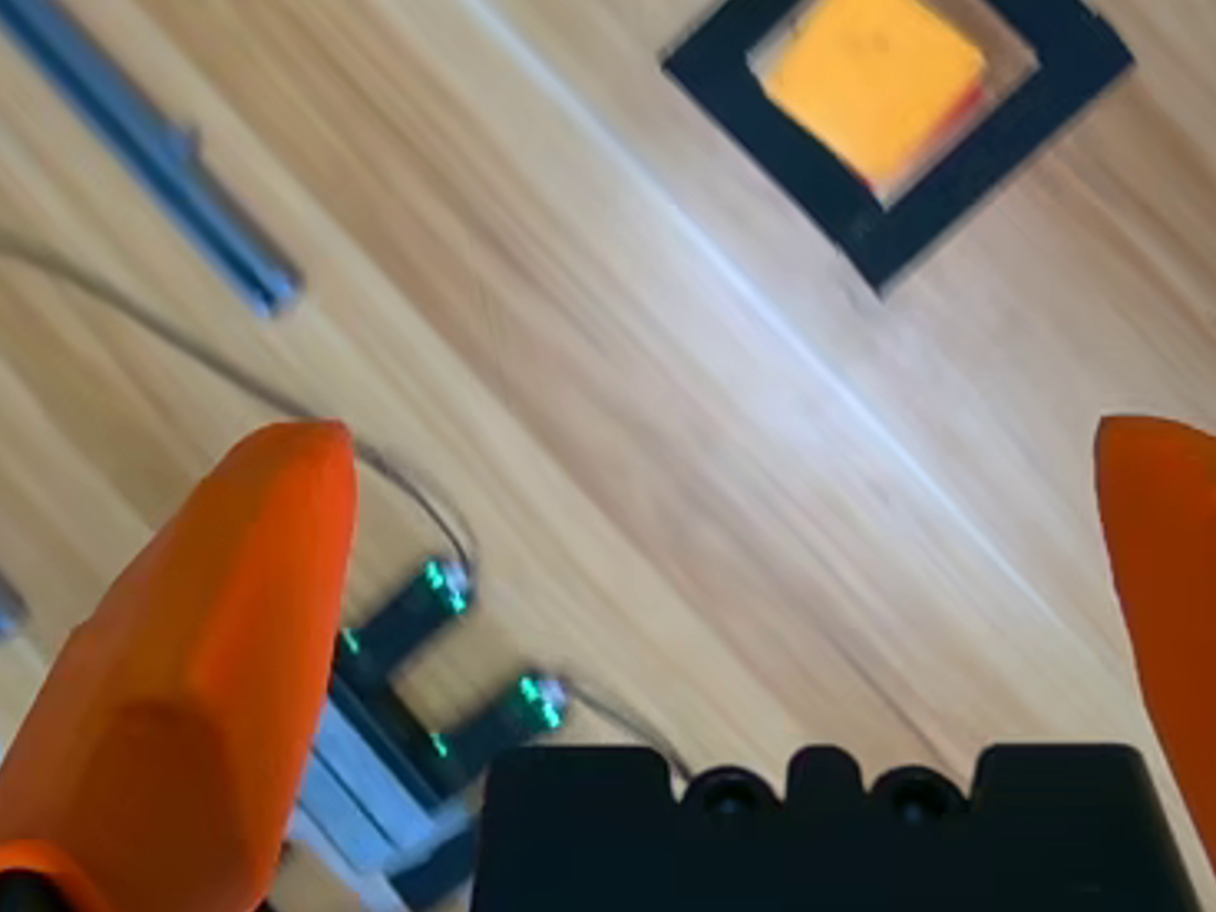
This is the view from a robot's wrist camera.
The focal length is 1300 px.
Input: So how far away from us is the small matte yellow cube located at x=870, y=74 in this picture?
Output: It's about 31.6 centimeters away.
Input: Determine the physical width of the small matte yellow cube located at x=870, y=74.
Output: About 4.5 centimeters across.
